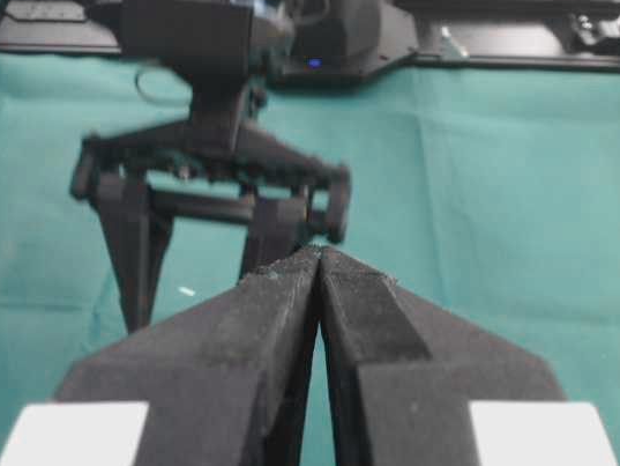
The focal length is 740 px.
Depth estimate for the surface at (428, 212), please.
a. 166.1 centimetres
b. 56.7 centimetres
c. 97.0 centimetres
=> b
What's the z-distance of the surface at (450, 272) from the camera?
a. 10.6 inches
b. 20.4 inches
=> b
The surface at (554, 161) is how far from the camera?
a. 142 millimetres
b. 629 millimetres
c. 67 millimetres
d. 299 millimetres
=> b
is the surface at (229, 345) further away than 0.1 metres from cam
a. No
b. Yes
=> a
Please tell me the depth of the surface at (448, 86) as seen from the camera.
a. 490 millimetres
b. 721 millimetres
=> b
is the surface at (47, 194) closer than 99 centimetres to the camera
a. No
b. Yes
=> b
